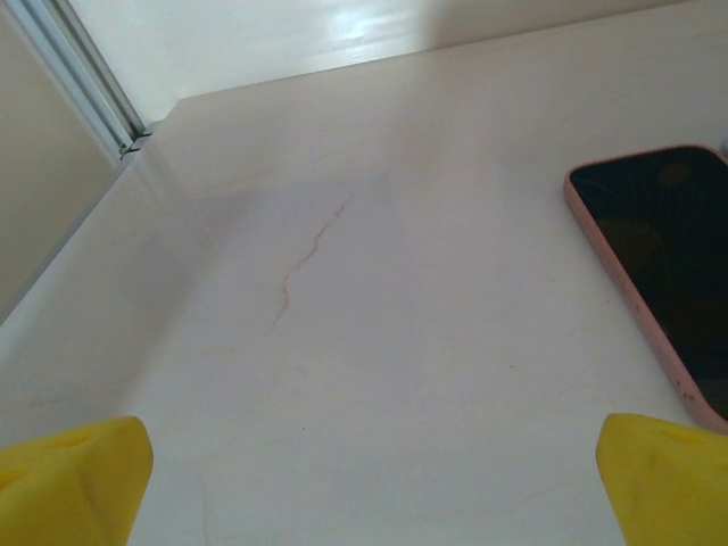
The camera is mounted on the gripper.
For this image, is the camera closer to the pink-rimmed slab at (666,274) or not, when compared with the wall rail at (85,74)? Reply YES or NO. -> YES
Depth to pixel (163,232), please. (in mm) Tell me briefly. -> Relative to the camera, pixel (163,232) sits at a depth of 303mm.
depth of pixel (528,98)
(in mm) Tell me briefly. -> The z-distance from the camera to pixel (528,98) is 318mm.
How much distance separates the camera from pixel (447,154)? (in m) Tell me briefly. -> Along the camera's viewing axis, pixel (447,154) is 0.291m out.
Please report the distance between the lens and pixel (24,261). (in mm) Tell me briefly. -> The camera is separated from pixel (24,261) by 375mm.
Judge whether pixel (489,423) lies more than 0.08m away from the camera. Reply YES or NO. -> YES
